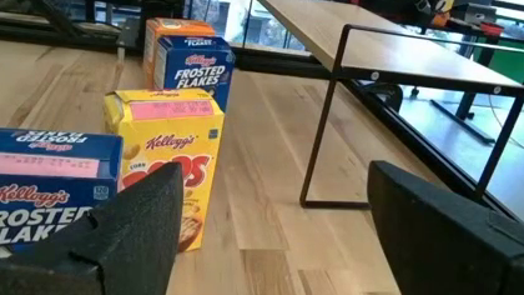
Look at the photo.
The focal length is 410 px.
Input: Is it false that the blue cereal box at [28, 178] sits right of the photo's centre?
Output: Yes
Input: After spinning the image half a turn, is the blue cereal box at [28, 178] on the left-hand side?
Output: No
